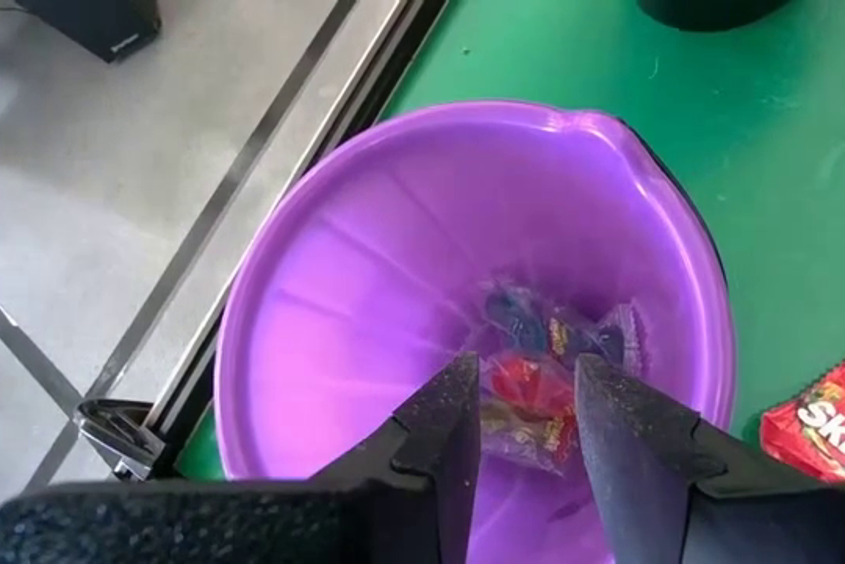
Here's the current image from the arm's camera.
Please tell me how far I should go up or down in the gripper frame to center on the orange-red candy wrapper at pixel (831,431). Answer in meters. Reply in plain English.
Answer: The up/down move of the end effector in its own frame that lines it up with the orange-red candy wrapper at pixel (831,431) is 0.078m down.
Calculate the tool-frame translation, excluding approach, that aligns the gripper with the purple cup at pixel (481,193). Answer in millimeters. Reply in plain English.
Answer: The sideways and vertical offset from the gripper's axis to the purple cup at pixel (481,193) is 11mm left and 20mm up.
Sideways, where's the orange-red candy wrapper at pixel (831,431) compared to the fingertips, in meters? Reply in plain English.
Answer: The left/right gap between the gripper fingers and the orange-red candy wrapper at pixel (831,431) measures 0.141m right.
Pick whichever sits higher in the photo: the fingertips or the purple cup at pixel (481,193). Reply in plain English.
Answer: The purple cup at pixel (481,193) is higher in the photo.
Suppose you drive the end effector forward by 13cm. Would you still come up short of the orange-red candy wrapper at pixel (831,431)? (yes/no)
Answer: no
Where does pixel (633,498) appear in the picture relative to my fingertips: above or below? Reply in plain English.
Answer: Pixel (633,498) appears below the fingertips in the picture.
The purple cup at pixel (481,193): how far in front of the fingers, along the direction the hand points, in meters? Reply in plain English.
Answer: The approach-axis offset between the TCP and the purple cup at pixel (481,193) is 0.112m.
